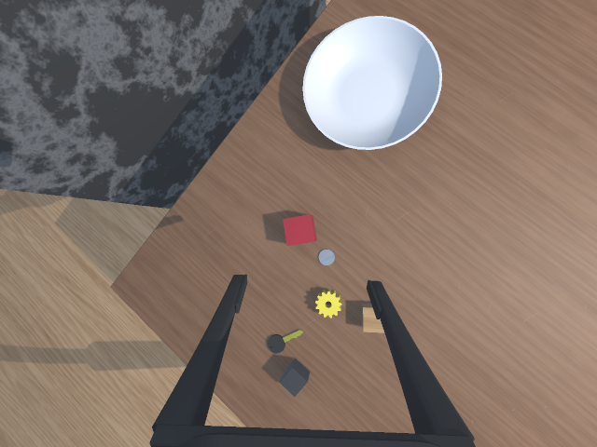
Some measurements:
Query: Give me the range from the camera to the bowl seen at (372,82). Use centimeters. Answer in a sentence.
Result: The picture puts the bowl seen at (372,82) at a depth of 37.6 cm.
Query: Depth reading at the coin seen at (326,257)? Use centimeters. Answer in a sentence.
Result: Looking through the camera, the coin seen at (326,257) is about 38.4 cm away.
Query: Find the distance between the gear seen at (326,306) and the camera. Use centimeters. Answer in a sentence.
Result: Relative to the camera, the gear seen at (326,306) sits at a depth of 36.9 cm.
